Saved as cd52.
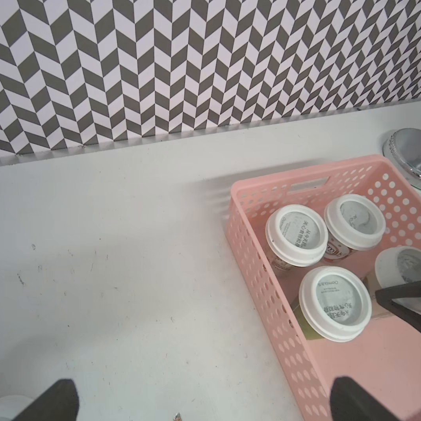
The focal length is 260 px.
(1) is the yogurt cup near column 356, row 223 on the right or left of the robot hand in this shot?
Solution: Right.
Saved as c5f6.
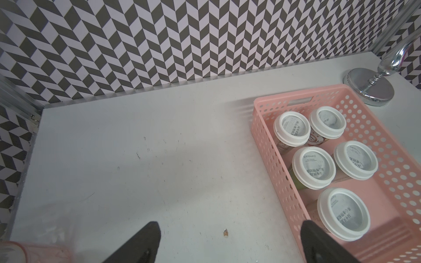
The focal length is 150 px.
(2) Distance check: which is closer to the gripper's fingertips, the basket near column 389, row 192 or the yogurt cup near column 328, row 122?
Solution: The yogurt cup.
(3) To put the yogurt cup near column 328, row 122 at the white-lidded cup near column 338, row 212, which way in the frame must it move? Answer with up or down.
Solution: Down.
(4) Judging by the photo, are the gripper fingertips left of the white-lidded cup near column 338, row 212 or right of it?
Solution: Left.
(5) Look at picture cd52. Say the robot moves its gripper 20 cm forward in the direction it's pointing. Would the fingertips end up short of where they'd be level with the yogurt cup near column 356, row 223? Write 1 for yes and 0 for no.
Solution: 1
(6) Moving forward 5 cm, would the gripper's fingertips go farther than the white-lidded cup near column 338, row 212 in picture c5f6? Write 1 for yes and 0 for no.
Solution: 0
